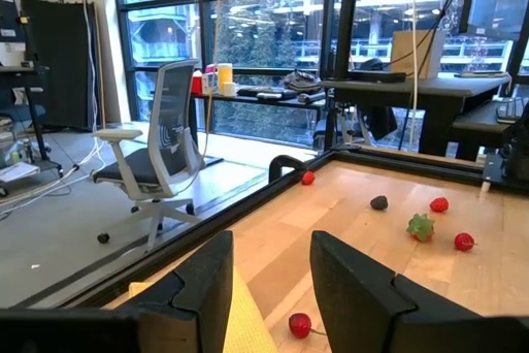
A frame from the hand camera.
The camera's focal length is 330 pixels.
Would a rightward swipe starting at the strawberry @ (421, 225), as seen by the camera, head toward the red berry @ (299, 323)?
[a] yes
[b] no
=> b
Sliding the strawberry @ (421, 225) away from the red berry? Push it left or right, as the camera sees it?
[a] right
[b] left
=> a
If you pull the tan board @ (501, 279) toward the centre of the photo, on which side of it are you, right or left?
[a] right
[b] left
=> b
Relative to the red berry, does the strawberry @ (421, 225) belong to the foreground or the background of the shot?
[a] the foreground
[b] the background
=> b
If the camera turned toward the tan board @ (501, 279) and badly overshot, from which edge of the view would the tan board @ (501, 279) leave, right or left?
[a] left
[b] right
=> a
